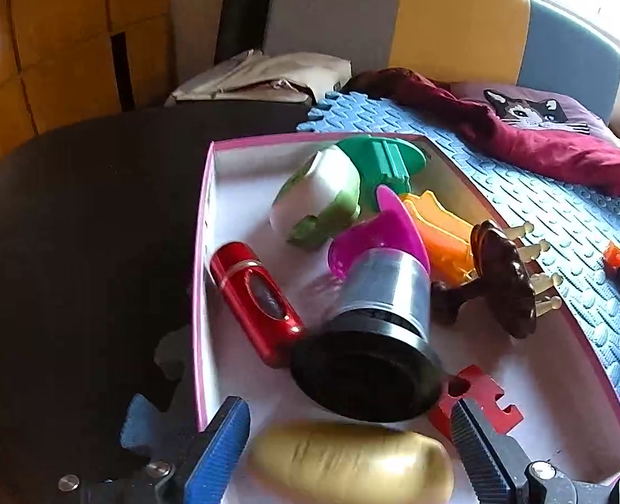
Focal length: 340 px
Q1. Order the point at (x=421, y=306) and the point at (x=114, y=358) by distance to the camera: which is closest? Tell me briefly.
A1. That would be the point at (x=421, y=306).

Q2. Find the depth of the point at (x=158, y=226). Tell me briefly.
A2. It's 0.243 m away.

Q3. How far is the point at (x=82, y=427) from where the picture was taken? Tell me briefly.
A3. Estimated at 0.128 m.

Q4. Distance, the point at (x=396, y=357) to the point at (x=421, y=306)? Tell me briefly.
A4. I'd say 0.031 m.

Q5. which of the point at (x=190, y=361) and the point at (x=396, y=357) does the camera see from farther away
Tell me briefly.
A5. The farther one is the point at (x=190, y=361).

